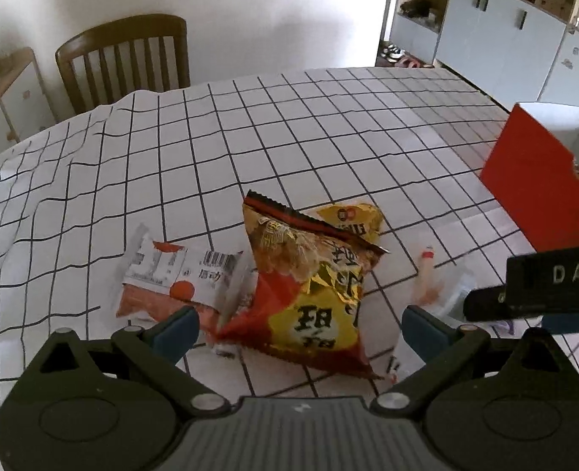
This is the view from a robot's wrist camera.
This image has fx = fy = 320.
- Check: the point at (210, 30) nearer than 0.41 m to camera? (Y/N)
- N
- Tell me how far into the scene the point at (405, 367) sits, measured from the camera. I need it in m.
- 0.175 m
- The point at (273, 111) and the point at (464, 159): distance, in m?
- 0.247 m
- Tell me the distance from the viewpoint to the point at (431, 6). I need it in m.
- 2.053 m
